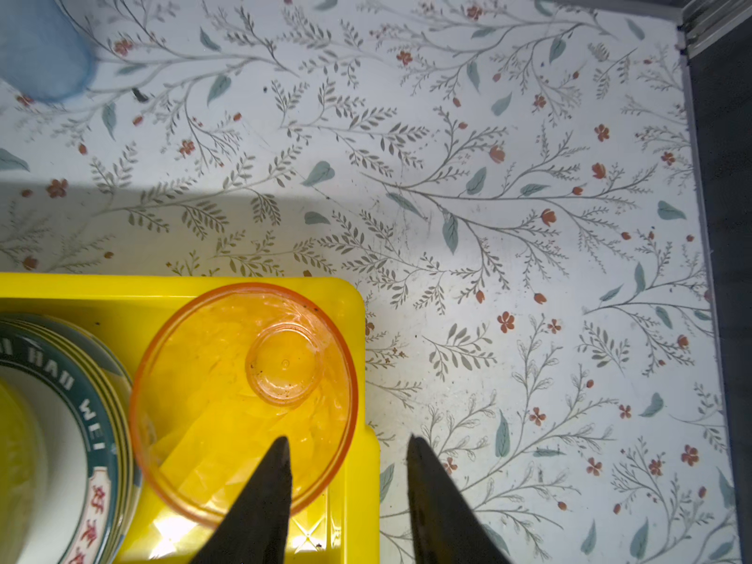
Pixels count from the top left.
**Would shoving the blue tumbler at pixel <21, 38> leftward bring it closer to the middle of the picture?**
no

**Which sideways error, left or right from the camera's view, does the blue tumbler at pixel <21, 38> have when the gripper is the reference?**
left

